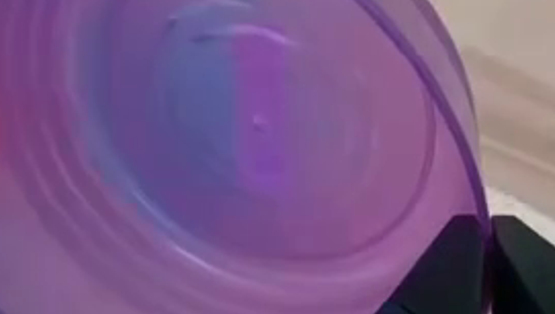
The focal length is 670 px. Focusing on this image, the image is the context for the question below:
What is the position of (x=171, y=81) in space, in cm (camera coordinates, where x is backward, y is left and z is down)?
(-14.8, 2.1, -1.6)

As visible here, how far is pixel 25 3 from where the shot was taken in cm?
14.2

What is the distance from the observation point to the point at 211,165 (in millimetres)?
151

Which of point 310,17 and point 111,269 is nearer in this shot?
point 310,17

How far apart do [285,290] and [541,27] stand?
151 millimetres

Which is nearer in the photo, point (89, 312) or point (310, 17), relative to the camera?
point (310, 17)

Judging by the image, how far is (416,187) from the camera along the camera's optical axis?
0.438ft

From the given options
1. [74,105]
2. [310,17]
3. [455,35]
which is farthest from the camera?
[455,35]

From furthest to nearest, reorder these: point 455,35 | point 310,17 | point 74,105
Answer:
point 455,35 > point 74,105 > point 310,17

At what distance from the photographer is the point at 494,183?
27.2 centimetres

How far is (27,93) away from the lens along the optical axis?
15.2cm

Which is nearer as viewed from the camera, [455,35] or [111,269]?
[111,269]

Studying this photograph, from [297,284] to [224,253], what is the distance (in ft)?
0.060

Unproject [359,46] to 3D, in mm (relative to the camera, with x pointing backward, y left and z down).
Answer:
(-131, -16, -22)

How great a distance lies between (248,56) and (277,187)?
0.028m

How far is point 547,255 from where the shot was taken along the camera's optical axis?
84 millimetres

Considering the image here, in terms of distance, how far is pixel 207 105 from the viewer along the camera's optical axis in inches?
5.79

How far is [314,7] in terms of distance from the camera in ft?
0.432

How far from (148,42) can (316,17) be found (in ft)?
0.120

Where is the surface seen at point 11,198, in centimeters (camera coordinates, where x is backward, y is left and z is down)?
(-15.8, 5.5, 0.8)

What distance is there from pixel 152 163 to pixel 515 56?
0.156 metres

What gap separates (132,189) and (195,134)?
0.021m

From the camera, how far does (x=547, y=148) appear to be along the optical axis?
0.826 ft
